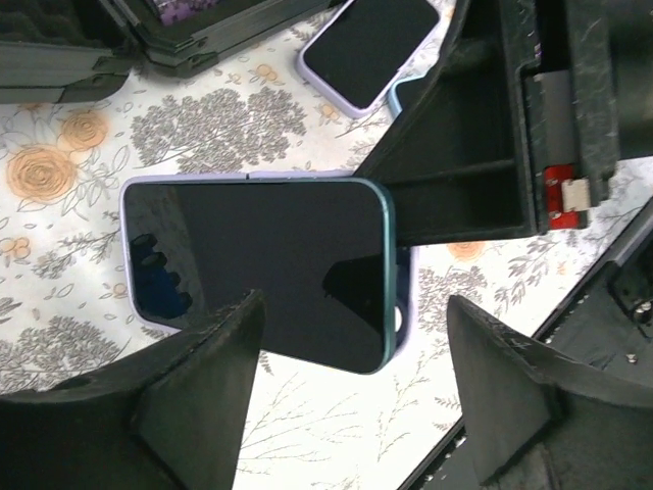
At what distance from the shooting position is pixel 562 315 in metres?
0.399

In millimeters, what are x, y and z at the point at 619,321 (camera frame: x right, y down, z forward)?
(292, 75, 412)

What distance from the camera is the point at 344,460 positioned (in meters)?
0.321

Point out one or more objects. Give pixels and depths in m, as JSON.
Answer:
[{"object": "phone", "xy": [259, 265], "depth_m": 0.174}]

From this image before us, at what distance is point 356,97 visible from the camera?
369mm

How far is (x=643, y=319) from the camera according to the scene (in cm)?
41.4

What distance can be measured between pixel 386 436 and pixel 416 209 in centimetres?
23.7

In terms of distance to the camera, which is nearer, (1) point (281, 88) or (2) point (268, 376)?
(2) point (268, 376)

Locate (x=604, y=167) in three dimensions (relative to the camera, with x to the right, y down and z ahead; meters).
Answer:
(0.081, -0.023, 0.122)

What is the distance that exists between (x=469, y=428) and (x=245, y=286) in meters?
0.101

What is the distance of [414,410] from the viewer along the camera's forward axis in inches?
13.49

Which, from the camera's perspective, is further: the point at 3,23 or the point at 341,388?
the point at 341,388

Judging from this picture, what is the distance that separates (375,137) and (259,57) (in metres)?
0.116

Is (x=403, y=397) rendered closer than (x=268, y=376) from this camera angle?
No

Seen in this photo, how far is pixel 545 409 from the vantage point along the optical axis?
0.217 ft

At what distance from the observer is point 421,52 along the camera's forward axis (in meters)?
0.411

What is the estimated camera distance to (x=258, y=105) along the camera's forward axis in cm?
35.7

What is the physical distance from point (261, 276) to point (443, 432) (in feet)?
0.823
